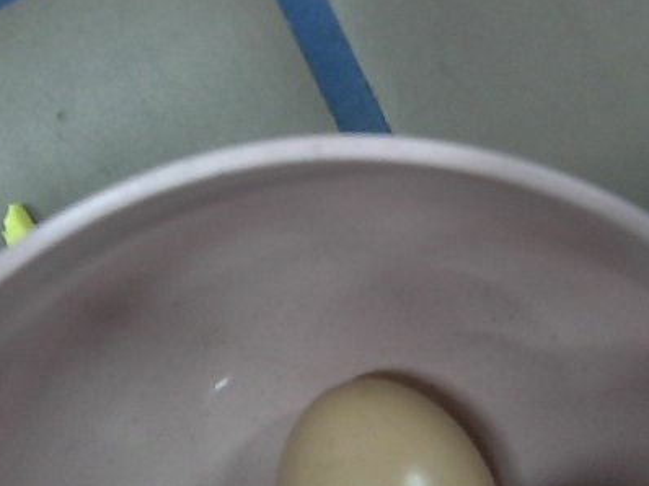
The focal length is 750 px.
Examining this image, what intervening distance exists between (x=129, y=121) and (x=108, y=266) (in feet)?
0.196

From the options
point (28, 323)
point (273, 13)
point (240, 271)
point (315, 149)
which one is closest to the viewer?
point (315, 149)

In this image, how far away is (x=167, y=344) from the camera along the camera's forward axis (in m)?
0.149

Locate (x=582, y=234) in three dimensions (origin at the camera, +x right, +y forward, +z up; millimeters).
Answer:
(39, 114, 1)

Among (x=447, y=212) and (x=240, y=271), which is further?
(x=240, y=271)

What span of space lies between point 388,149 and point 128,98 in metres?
0.089

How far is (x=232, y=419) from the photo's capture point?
0.161 metres

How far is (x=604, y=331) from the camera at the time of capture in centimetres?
13.1

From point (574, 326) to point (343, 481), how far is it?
0.051 m

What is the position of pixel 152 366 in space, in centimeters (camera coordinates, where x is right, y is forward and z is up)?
(-3.5, 15.0, -2.5)

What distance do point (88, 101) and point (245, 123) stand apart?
0.035m

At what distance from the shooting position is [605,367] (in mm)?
137

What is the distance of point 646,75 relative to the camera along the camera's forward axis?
166 mm

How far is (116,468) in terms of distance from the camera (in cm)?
15.3

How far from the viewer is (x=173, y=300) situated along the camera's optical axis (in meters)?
0.139

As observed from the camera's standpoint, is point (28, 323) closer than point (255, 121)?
Yes

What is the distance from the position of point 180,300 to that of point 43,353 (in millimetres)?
26

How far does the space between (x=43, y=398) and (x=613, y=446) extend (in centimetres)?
10.7

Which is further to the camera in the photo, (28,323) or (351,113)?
(351,113)

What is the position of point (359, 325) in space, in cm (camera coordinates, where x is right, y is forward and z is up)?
(0.7, 15.4, -1.7)

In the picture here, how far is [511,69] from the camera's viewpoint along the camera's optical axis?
166 millimetres

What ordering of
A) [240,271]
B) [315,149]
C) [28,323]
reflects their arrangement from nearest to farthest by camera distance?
1. [315,149]
2. [28,323]
3. [240,271]

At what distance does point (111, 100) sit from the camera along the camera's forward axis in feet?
0.548
